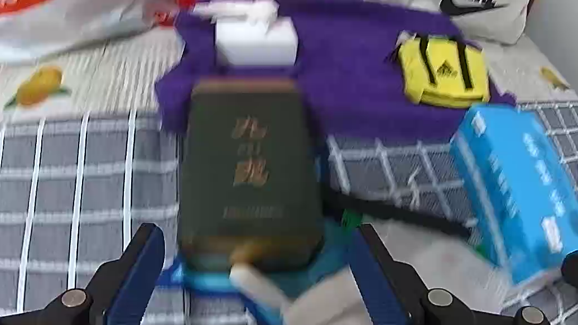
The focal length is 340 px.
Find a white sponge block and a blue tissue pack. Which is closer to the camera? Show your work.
White sponge block: at (257, 41), depth ≈ 32.7 cm
Blue tissue pack: at (519, 189), depth ≈ 19.7 cm
Comparison: 19.7 < 32.7
Closer to the camera: blue tissue pack
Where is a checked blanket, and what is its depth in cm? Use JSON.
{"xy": [11, 200], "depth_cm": 22.8}
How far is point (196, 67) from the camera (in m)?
0.294
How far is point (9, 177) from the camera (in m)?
0.237
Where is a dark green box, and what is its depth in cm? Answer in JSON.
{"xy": [249, 183], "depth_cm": 18.8}
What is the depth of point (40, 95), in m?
0.313
